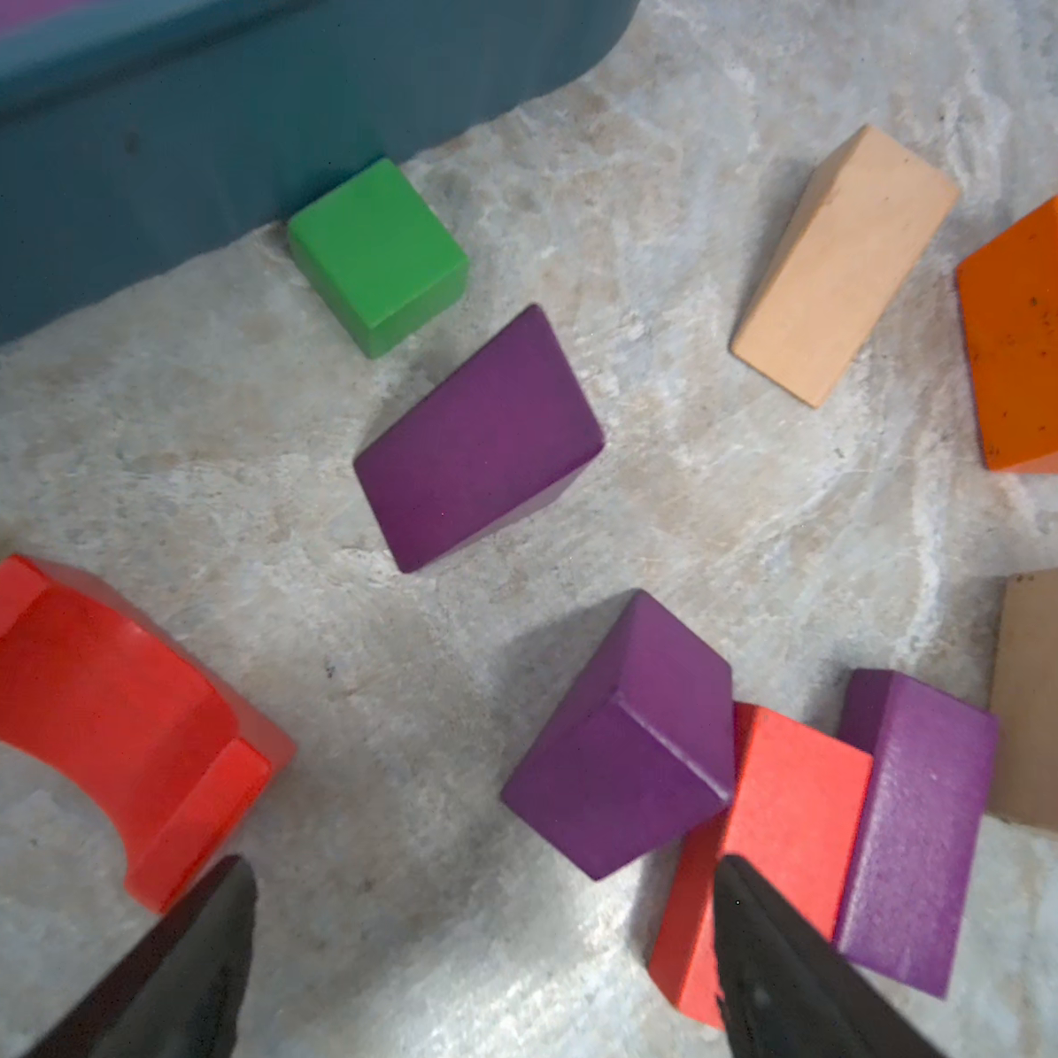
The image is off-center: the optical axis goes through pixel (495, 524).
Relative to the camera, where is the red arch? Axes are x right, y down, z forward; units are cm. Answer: (-7.4, 3.3, 11.1)
